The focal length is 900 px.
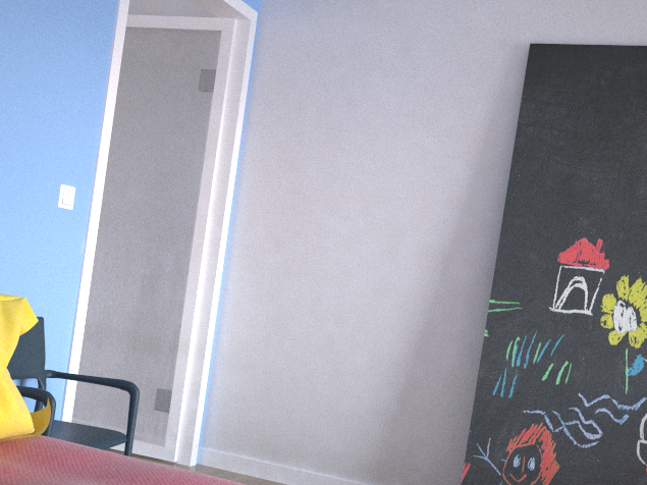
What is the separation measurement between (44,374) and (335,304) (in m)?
1.43

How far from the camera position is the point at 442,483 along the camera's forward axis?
12.3 ft

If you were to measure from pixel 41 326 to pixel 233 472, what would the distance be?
1454mm

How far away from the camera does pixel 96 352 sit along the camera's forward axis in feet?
14.1

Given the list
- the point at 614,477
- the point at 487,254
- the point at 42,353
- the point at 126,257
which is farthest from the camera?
the point at 126,257

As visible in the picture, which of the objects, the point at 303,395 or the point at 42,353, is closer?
the point at 42,353

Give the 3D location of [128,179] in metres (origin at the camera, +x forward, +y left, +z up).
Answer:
(4.32, 0.93, 0.30)

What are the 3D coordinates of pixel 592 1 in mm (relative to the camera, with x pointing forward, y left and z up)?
(3722, -1092, 976)

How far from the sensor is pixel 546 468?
341 cm

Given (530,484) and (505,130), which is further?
(505,130)

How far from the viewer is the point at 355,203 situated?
4025 mm

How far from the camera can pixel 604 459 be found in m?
3.34

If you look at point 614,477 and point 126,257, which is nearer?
point 614,477

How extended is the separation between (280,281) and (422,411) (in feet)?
2.87

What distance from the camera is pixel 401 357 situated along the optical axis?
3872mm

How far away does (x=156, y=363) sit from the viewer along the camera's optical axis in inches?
165

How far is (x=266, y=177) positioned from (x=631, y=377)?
183 cm

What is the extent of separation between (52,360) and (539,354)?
1.83 m

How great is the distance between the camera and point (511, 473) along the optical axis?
11.3 ft

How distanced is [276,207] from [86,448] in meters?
2.28

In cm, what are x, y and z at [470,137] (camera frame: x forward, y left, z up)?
(386, -62, 45)

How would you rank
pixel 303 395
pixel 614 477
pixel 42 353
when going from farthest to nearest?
pixel 303 395 → pixel 614 477 → pixel 42 353

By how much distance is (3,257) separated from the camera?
2.88m
